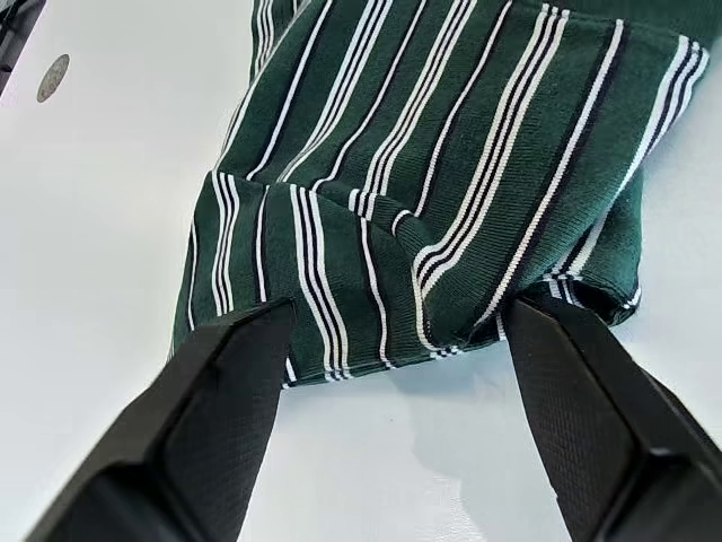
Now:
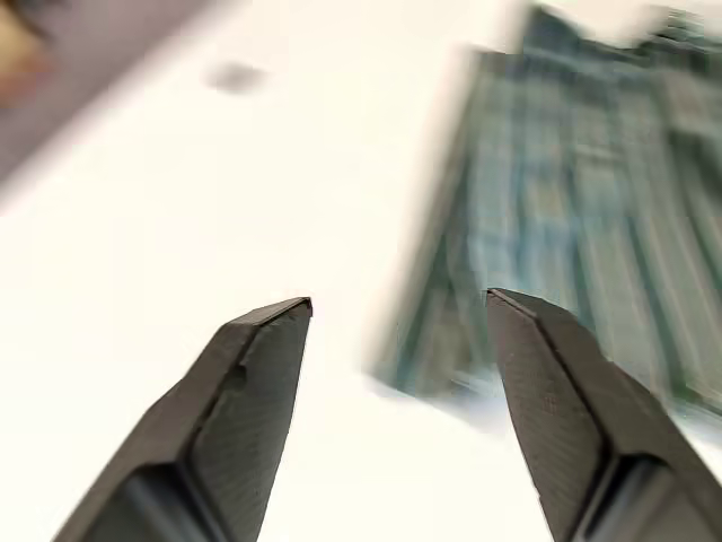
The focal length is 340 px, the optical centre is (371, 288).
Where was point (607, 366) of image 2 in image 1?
on the gripper
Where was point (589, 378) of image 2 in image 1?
on the gripper
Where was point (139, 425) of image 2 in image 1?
on the gripper
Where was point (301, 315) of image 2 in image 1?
on the gripper
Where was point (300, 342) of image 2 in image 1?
on the gripper
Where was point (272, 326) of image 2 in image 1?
on the gripper
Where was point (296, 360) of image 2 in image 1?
on the gripper
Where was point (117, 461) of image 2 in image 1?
on the gripper
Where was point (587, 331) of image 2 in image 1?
on the gripper
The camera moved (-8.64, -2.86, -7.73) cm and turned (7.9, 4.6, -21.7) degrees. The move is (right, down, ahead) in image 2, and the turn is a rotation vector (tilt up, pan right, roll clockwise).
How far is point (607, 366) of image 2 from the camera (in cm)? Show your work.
Match in image 1: it moves with the camera, so can't triangulate
Depth ≈ 6.0 cm
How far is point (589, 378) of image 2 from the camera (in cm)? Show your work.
Match in image 1: it moves with the camera, so can't triangulate
Depth ≈ 5.9 cm
